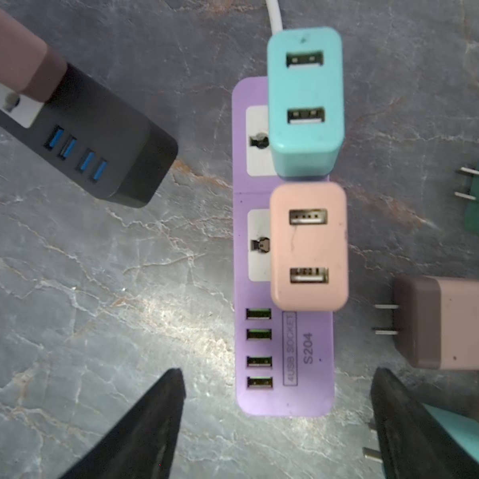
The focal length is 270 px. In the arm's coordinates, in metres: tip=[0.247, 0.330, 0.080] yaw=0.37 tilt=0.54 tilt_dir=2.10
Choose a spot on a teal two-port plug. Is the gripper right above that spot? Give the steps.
Teal two-port plug: at (305, 84)
Going straight down, the gripper lands at: (280, 345)
Error right in the picture ≈ 0.012 m
Error up in the picture ≈ 0.096 m
Picture right, in the arm's axes = (cos(yaw), sin(yaw)) = (cos(0.37), sin(0.37)) = (0.932, 0.362)
Picture up, in the arm's axes = (-sin(yaw), cos(yaw)) = (-0.362, 0.932)
Move = error right × picture right + error up × picture up = 0.012 × (0.932, 0.362) + 0.096 × (-0.362, 0.932) = (-0.024, 0.094) m
Target = tip + move = (0.247, 0.330) + (-0.024, 0.094) = (0.223, 0.424) m
Length of the move = √((-0.024)² + 0.094²) = 0.097 m
Lined up (within 0.02 m)? 0.097 ≥ 0.02, so no
